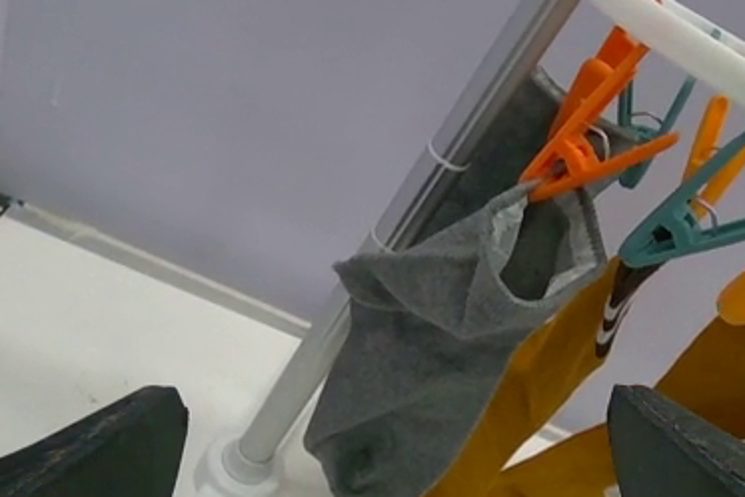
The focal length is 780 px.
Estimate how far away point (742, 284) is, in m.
0.283
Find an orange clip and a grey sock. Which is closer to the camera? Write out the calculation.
Orange clip: at (568, 164), depth ≈ 28.1 cm
Grey sock: at (444, 308), depth ≈ 31.2 cm
Depths: 28.1 < 31.2
Closer: orange clip
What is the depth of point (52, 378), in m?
0.544
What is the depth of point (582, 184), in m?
0.292
